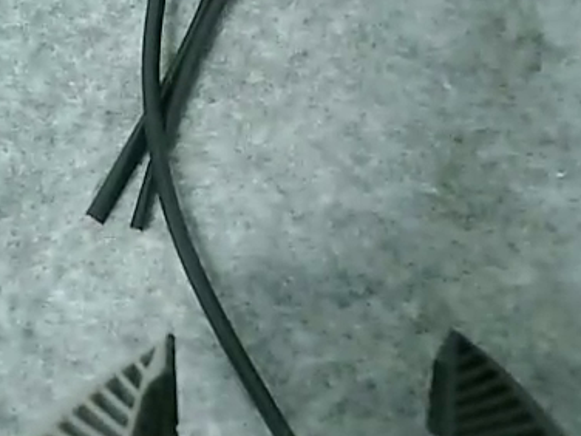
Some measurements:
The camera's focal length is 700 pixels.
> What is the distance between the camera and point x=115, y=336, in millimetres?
Its depth is about 162 millimetres.
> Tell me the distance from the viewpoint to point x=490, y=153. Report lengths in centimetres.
Somewhere near 16.9 centimetres.
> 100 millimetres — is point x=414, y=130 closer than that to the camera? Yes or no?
no
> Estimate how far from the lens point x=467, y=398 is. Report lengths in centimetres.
The depth is 10.7 centimetres.
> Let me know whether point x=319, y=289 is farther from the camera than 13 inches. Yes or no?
no
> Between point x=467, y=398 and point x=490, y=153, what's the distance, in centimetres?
About 7.8 centimetres apart.
